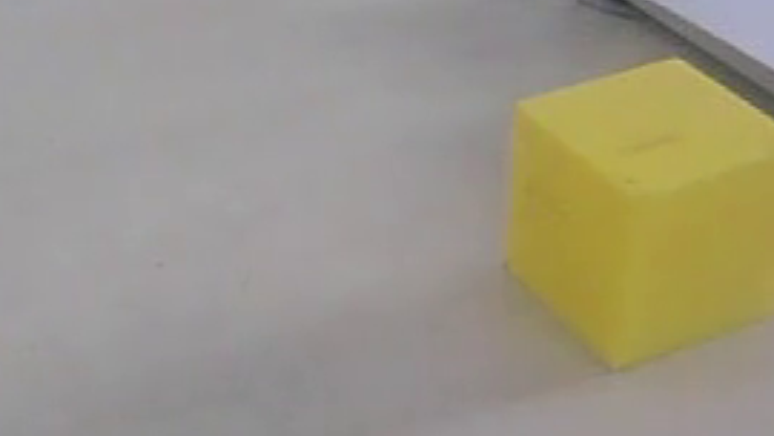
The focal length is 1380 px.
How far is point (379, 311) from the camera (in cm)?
42.6
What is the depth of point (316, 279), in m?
0.44
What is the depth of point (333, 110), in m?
0.53
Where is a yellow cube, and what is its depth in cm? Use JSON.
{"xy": [652, 187], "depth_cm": 36.9}
